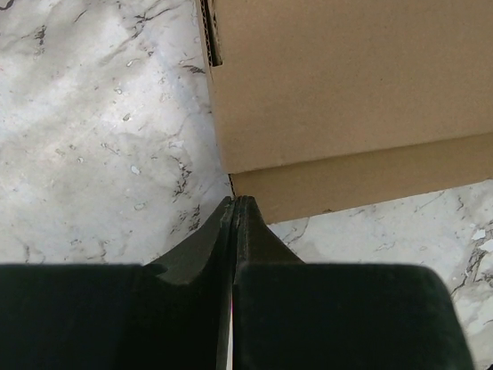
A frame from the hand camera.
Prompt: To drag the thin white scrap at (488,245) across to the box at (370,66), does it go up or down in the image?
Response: up

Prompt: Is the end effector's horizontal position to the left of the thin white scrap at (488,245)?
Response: yes

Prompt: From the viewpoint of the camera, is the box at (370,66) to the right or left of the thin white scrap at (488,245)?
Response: left

